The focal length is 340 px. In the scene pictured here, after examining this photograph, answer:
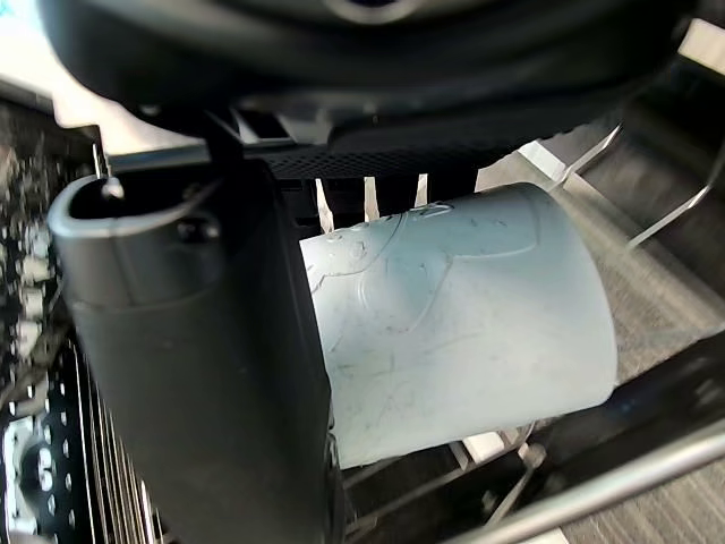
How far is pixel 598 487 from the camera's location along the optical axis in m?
0.125

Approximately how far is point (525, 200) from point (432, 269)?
0.034m

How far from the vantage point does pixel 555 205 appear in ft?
0.315

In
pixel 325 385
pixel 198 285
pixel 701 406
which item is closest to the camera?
pixel 198 285

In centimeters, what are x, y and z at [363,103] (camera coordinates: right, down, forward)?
(-0.1, -2.5, 5.1)

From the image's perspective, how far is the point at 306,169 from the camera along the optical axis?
84 mm

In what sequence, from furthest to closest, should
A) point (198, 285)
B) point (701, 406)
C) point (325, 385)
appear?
point (701, 406), point (325, 385), point (198, 285)

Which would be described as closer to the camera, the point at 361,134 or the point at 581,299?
the point at 361,134

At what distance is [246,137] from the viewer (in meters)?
0.054

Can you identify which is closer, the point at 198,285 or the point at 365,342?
the point at 198,285

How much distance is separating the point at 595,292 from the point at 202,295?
0.296 feet

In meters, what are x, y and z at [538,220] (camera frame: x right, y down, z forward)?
(0.046, -0.015, 0.094)

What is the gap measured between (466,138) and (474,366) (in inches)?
2.06

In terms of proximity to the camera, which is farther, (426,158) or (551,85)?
(426,158)

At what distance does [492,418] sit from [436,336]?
2.4 cm

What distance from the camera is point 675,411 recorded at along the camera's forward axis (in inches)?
4.91

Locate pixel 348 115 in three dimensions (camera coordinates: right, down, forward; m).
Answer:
(-0.003, -0.024, 0.053)

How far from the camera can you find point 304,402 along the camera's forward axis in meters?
0.061

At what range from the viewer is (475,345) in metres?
0.085

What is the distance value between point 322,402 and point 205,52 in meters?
0.060

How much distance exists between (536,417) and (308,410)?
0.060 metres

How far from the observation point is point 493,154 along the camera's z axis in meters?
0.083

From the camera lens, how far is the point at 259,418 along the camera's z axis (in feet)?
0.173
